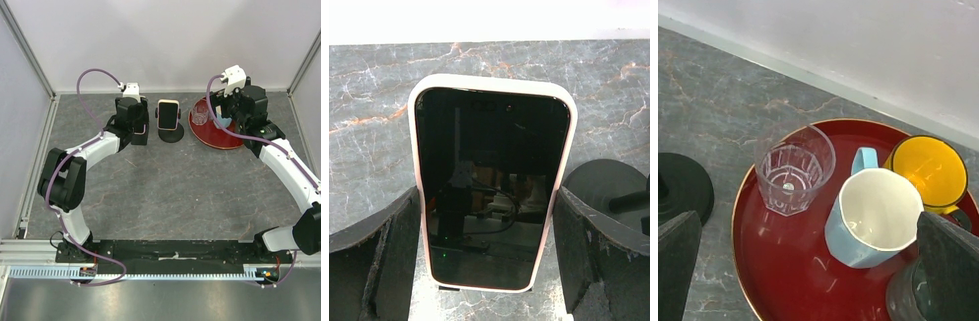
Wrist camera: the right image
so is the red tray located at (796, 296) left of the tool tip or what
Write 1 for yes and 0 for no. 1
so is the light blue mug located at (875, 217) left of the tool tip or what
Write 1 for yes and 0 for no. 0
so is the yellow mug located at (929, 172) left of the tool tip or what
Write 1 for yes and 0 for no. 0
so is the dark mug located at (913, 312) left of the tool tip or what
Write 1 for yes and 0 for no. 0
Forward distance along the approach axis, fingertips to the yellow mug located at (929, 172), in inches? About 8.3 inches
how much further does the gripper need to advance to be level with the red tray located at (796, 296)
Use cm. About 8.4 centimetres
